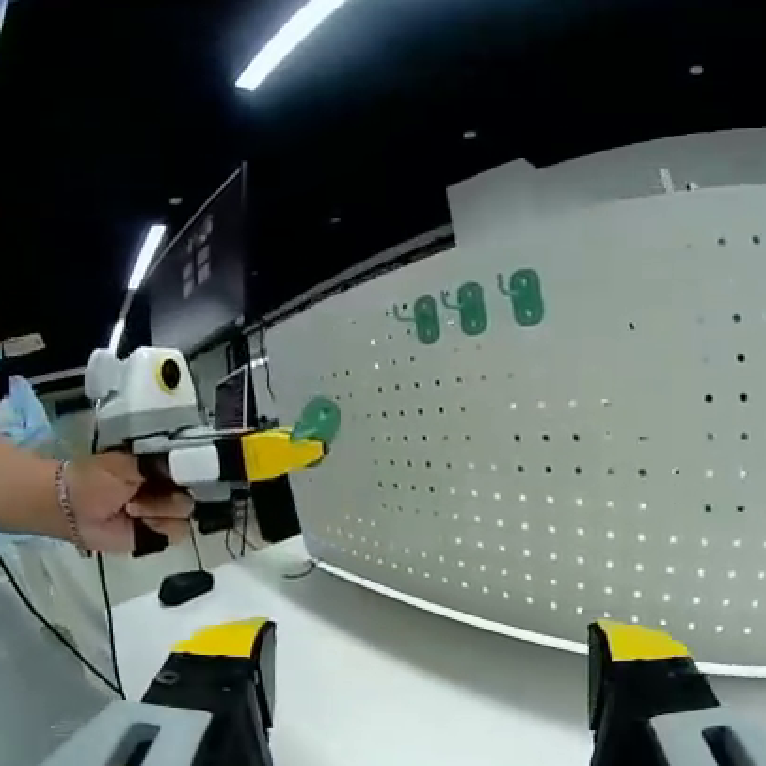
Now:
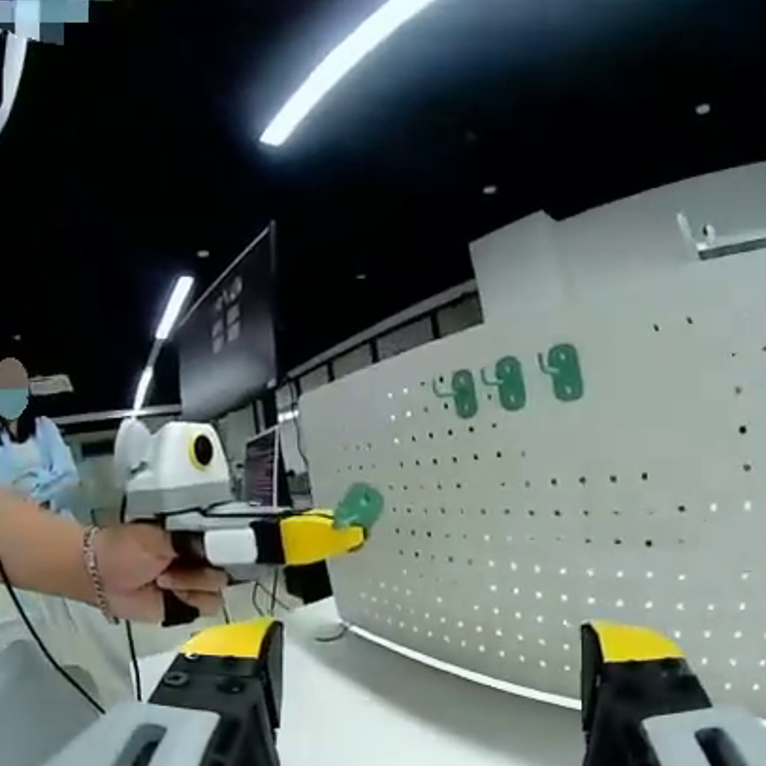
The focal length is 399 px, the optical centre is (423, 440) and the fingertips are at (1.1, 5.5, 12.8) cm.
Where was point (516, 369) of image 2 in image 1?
[478, 294]
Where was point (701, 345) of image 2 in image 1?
[668, 274]
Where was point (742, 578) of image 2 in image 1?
[707, 513]
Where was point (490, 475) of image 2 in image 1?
[452, 401]
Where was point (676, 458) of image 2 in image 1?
[642, 386]
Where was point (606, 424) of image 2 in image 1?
[571, 349]
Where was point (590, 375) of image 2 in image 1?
[551, 299]
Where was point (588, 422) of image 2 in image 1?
[551, 347]
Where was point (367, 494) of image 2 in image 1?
[326, 407]
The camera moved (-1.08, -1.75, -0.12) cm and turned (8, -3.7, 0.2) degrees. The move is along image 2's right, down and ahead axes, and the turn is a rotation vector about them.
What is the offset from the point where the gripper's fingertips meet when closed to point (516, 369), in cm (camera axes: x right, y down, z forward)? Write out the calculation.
In image 1: (478, 294)
Lens distortion: too large to triangulate
Depth ≈ 32.4 cm
Right of the camera ≈ 7.8 cm
Down from the camera ≈ -5.9 cm
From the fingertips = (right, down, depth) - fingertips = (7.8, -5.9, 32.4) - (1.1, 5.5, 12.8) = (6.7, -11.4, 19.6) cm
Is that point where the fingertips would close? no
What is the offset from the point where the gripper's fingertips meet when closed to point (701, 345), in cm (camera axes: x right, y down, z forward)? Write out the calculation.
In image 1: (668, 274)
Lens distortion: too large to triangulate
Depth ≈ 21.6 cm
Right of the camera ≈ 18.8 cm
Down from the camera ≈ -6.4 cm
From the fingertips = (right, down, depth) - fingertips = (18.8, -6.4, 21.6) - (1.1, 5.5, 12.8) = (17.7, -11.9, 8.8) cm
Is that point where the fingertips would close? no
